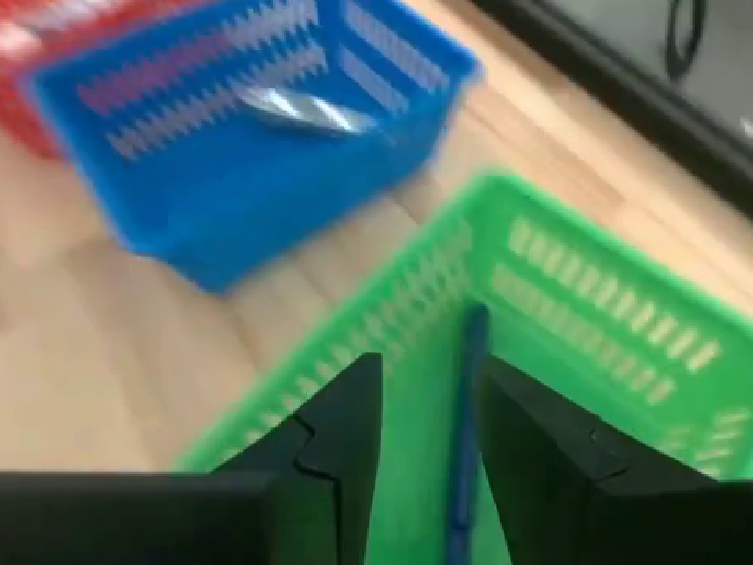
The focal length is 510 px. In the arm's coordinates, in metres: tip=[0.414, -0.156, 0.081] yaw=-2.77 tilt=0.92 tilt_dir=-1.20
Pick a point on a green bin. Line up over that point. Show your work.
Green bin: at (604, 327)
Going straight down, the gripper lands at: (421, 466)
Error right in the image ~ 0.067 m
Error up in the image ~ 0.043 m
Image right, in the arm's axes = (cos(yaw), sin(yaw)) = (cos(-2.77), sin(-2.77)) = (-0.932, -0.363)
Image up, in the arm's axes = (-sin(yaw), cos(yaw)) = (0.363, -0.932)
Move = error right * image right + error up * image up = 0.067 * (-0.932, -0.363) + 0.043 * (0.363, -0.932) = (-0.047, -0.064) m
Target = tip + move = (0.414, -0.156) + (-0.047, -0.064) = (0.367, -0.220) m
Length of the move = sqrt((-0.047)**2 + (-0.064)**2) = 0.079 m
Lined up before the move (within 0.02 m)? 0.079 >= 0.02, so no
